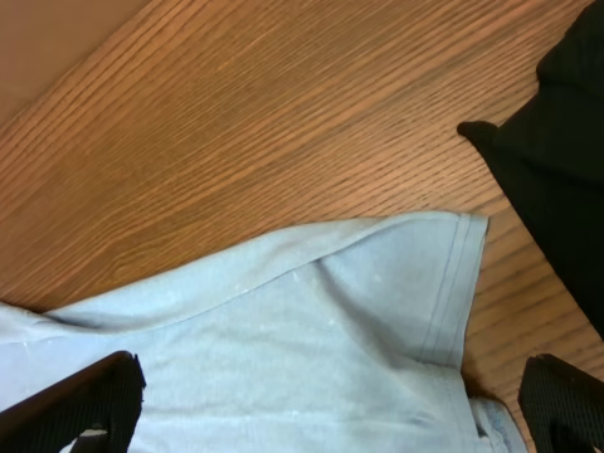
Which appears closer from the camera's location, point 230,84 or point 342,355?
point 342,355

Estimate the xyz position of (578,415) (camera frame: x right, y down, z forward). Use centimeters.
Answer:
(5.1, 3.5, 7.1)

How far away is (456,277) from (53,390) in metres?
0.204

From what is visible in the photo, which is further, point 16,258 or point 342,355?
point 16,258

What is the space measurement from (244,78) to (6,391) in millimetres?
337

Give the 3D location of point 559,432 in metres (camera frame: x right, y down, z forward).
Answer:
(0.052, 0.042, 0.078)

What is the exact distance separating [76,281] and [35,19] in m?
0.197

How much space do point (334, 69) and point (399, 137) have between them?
6.4 cm

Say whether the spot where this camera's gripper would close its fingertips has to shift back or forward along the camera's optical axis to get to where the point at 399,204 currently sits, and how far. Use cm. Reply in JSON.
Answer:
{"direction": "forward", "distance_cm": 15.1}

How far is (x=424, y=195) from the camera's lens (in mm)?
239

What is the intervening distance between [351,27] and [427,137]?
0.089m

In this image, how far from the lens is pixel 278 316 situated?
0.273 meters

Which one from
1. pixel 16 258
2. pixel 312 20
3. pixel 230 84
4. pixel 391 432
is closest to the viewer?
pixel 391 432

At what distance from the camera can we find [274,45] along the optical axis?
280mm

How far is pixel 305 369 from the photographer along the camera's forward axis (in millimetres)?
265

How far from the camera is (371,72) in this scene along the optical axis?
254 millimetres

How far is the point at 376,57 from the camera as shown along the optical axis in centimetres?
25.3

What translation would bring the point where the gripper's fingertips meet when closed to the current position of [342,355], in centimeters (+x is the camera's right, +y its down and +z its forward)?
(1.9, 4.7, 16.1)

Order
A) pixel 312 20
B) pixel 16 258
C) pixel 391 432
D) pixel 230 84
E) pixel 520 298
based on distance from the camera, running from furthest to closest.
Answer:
pixel 16 258, pixel 230 84, pixel 312 20, pixel 391 432, pixel 520 298

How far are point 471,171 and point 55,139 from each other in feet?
1.089

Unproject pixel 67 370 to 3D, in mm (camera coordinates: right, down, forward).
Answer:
(-190, 117, 344)

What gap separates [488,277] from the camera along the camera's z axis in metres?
0.224

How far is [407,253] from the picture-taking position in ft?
0.790

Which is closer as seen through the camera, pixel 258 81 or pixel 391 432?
pixel 391 432

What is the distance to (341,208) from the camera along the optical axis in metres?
0.259

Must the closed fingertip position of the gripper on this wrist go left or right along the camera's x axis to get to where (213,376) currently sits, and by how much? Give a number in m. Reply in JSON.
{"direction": "left", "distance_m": 0.068}

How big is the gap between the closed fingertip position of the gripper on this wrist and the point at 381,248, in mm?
159
